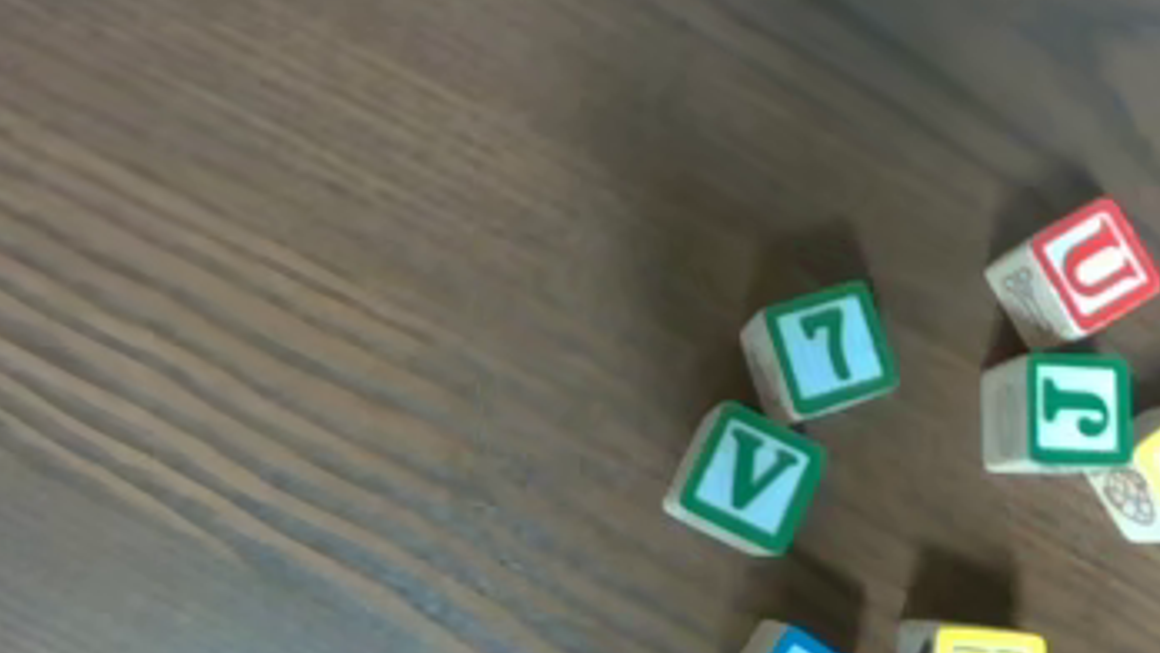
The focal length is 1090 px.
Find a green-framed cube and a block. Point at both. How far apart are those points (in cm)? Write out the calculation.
Green-framed cube: pixel (825, 364), depth ≈ 28.0 cm
Block: pixel (748, 468), depth ≈ 27.3 cm
Offset in the image plane ≈ 3.3 cm
Depth offset = 28.0 - 27.3 = 0.7 cm
Distance = √(offset in the image plane² + depth offset²) = √(3.3² + 0.7²) = 3.4 cm
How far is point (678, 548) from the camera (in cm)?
29.8
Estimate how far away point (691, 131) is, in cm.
31.4
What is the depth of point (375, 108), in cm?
30.0
